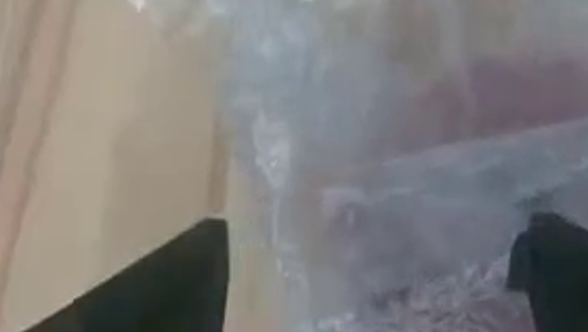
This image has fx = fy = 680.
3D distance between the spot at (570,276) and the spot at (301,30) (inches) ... 6.6
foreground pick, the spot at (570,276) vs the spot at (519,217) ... spot at (570,276)
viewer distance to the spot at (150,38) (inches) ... 10.1
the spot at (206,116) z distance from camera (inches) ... 9.9
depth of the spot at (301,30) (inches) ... 9.5
